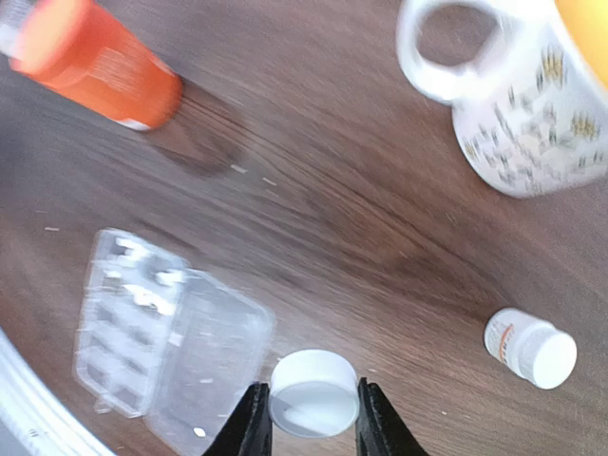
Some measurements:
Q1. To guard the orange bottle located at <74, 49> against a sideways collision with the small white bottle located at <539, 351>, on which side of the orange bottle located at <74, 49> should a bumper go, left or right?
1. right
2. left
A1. 1. right

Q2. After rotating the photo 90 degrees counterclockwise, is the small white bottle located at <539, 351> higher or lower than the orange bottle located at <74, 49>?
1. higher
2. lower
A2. 1. higher

